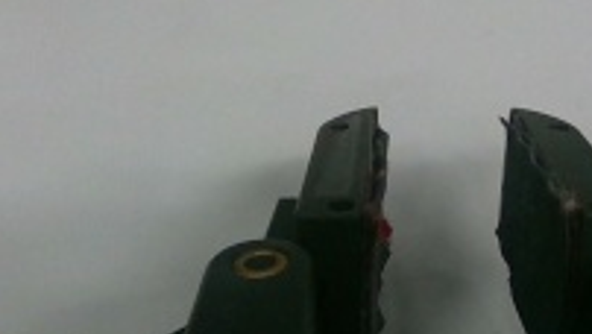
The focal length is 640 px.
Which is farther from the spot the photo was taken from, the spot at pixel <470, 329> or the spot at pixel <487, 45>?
the spot at pixel <487, 45>

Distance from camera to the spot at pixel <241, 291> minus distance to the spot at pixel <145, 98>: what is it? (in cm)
-7.9 cm

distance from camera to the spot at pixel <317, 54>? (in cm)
14.7 cm

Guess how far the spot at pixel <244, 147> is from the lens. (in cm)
13.4 cm

